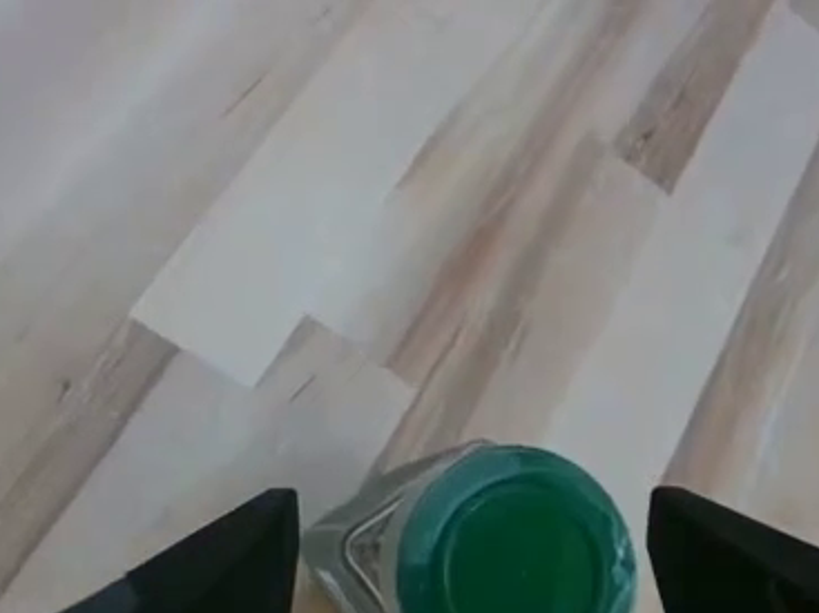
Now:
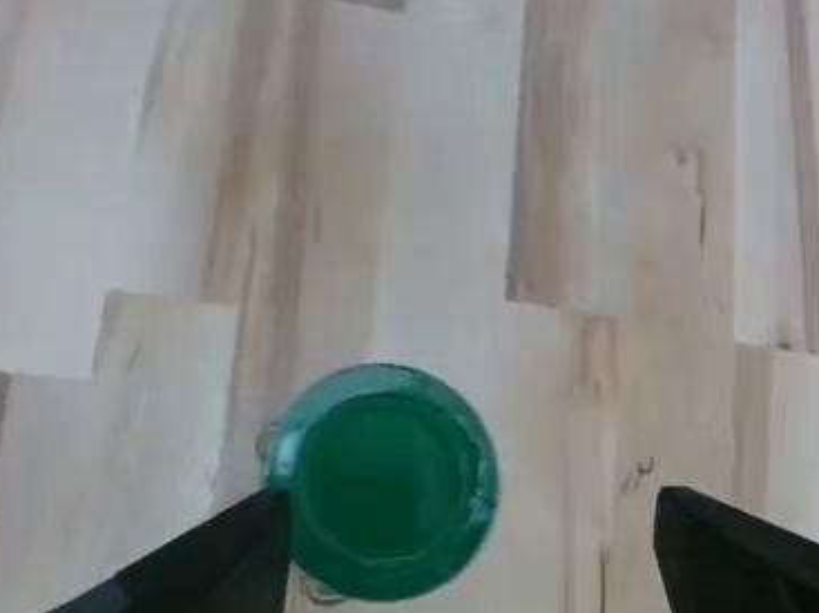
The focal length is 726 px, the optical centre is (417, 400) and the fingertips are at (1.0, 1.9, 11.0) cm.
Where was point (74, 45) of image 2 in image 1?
[374, 83]
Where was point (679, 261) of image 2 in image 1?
[816, 530]
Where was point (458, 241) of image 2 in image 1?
[639, 413]
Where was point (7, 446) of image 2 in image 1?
[143, 415]
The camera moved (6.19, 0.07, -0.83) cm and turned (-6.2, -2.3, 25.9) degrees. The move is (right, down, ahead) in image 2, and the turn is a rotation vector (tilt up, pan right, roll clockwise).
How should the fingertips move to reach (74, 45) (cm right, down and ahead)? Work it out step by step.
Same point in image 1: (374, 83)
Lens distortion: small
With the camera's turn undone = (374, 83) rotated by (6.2, 2.3, -25.9) degrees = (242, 37)
Disparity in x = 242 - 74 = 168 px
Pixels from centre = 242 - 417 = -175 px
Depth = (focal length * move right - pixels from centre * move ahead) / disparity = (726 * 6.19 - (-175) * (-0.83)) / 168 = (4493.94 - 145.25) / 168 = 4348.69 / 168 = 25.9 cm
Right of the camera: about -12.3 cm
Down from the camera: about -12.8 cm
From the fingertips = (right, down, depth) - fingertips = (-12.3, -12.8, 25.9) - (1.0, 1.9, 11.0) = (-13.3, -14.7, 14.9) cm
Is that point where the fingertips would close? no
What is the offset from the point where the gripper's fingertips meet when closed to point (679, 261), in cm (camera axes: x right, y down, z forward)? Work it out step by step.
Same point in image 1: (816, 530)
Lens distortion: small
With the camera's turn undone = (816, 530) rotated by (6.2, 2.3, -25.9) degrees = (854, 258)
Disparity in x = 854 - 679 = 175 px
Pixels from centre = 854 - 417 = 437 px
Depth = (focal length * move right - pixels from centre * move ahead) / disparity = (726 * 6.19 - 437 * (-0.83)) / 175 = (4493.94 - (-362.71)) / 175 = 4856.65 / 175 = 27.8 cm
Right of the camera = (x - centre x) * depth / focal length = (679 - 417) * 27.8 / 726 = 10.0 cm
Down from the camera = (y - centre y) * depth / focal length = (261 - 400) * 27.8 / 726 = -5.3 cm
From the fingertips = (right, down, depth) - fingertips = (10.0, -5.3, 27.8) - (1.0, 1.9, 11.0) = (9.0, -7.2, 16.8) cm
Is that point where the fingertips would close? no
